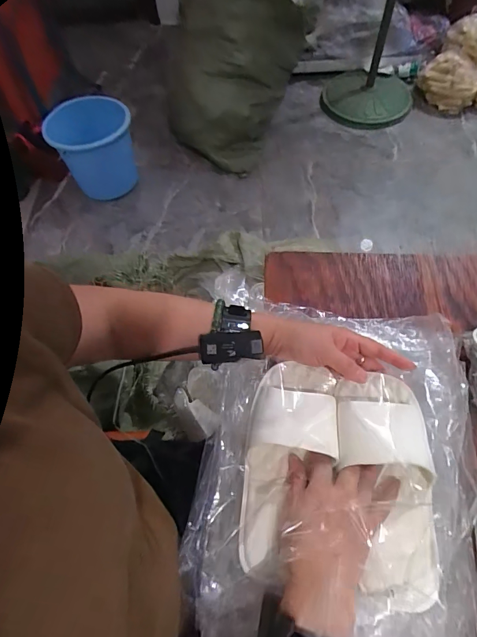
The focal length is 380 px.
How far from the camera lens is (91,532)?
0.245 m

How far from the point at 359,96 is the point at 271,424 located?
1.709 meters

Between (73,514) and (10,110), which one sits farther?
(10,110)

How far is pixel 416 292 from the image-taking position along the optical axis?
0.555m

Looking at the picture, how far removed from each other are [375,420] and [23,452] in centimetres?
32.6

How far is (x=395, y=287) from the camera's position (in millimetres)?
561

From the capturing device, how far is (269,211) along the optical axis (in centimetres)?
152.1

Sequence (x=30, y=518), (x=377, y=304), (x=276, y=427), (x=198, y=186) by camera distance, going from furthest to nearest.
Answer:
(x=198, y=186), (x=377, y=304), (x=276, y=427), (x=30, y=518)

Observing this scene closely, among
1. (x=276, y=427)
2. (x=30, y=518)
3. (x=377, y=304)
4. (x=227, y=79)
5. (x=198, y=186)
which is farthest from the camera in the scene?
(x=198, y=186)

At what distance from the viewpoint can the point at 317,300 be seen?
1.779 ft

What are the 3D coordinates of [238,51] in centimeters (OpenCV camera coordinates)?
(-0.1, -93.7, 132.6)

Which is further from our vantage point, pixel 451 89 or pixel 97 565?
pixel 451 89

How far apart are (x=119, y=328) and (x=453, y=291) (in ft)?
1.526

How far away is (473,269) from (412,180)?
3.503 ft

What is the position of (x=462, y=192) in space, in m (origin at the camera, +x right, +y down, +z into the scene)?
(0.850, -0.478, 1.429)

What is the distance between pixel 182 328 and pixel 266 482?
199mm

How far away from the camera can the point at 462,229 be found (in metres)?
1.553

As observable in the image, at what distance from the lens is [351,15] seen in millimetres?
1529

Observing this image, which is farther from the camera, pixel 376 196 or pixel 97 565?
pixel 376 196

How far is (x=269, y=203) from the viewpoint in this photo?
152.0 centimetres

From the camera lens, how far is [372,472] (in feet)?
1.250

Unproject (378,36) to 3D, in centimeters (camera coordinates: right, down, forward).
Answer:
(57.6, -116.1, 155.2)

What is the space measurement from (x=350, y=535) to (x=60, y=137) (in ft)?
4.983
